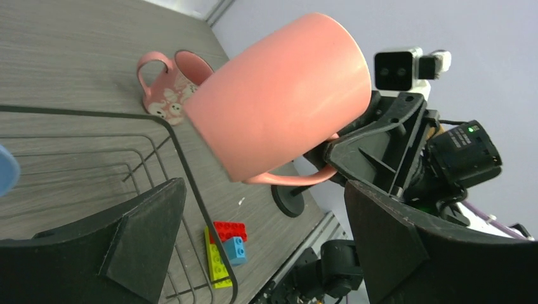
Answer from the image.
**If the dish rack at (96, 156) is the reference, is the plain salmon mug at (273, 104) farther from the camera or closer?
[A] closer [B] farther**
[A]

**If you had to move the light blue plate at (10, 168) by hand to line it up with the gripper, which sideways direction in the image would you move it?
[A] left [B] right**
[B]

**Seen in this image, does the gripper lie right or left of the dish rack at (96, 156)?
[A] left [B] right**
[B]

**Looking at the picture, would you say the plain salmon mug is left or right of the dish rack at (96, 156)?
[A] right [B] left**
[A]

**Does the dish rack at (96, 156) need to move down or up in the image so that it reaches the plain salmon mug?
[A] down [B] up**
[B]

